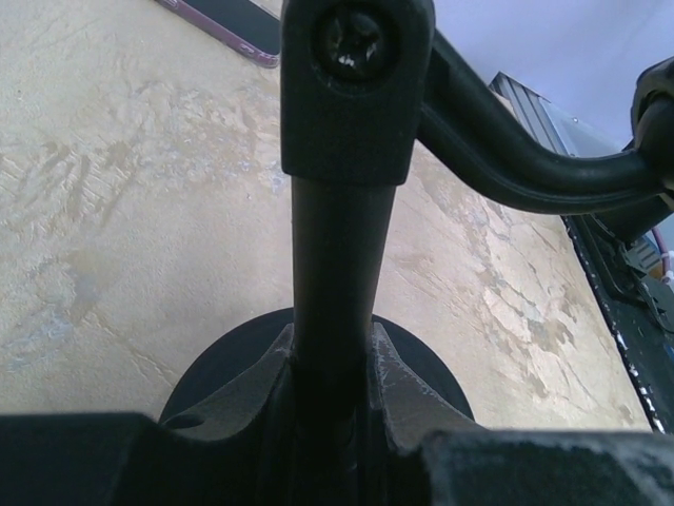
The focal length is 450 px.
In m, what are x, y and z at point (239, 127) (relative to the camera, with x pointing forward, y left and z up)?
(0.295, 0.062, 0.081)

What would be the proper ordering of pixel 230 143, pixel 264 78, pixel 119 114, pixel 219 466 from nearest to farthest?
pixel 219 466, pixel 119 114, pixel 230 143, pixel 264 78

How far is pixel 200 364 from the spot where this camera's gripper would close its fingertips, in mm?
51

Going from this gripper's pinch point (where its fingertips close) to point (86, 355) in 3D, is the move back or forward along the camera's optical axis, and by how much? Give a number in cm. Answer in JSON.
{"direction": "forward", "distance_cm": 2.0}

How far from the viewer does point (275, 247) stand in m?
0.24

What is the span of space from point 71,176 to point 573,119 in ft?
2.25

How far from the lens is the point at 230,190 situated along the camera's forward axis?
255 mm

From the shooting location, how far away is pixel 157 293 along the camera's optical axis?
196 millimetres

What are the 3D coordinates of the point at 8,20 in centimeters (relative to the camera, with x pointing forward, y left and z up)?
(26.0, 18.1, 12.8)

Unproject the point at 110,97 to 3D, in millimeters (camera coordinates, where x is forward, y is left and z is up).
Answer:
(257, 125, 86)

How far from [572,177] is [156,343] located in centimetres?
16.2

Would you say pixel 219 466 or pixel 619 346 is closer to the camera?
pixel 219 466

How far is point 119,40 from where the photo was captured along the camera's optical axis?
294 millimetres

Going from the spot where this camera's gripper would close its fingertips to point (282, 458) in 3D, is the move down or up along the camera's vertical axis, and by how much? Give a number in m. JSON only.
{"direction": "down", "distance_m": 0.021}

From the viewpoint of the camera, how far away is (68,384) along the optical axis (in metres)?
0.16

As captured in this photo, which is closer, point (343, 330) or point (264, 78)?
point (343, 330)

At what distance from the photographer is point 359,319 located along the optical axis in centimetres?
9.4

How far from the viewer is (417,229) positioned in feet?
1.03

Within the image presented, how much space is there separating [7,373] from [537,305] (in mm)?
307

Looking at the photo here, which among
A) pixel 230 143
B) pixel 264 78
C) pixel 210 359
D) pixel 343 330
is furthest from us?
pixel 264 78

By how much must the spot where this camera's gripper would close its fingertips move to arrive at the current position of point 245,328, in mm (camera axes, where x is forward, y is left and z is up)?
(23, 35, -2)

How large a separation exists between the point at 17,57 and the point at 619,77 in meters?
0.72

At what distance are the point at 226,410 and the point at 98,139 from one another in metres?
0.20

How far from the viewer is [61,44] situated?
10.50 inches

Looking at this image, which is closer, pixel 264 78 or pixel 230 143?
pixel 230 143

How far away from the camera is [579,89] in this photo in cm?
65.3

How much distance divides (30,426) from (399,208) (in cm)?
29.7
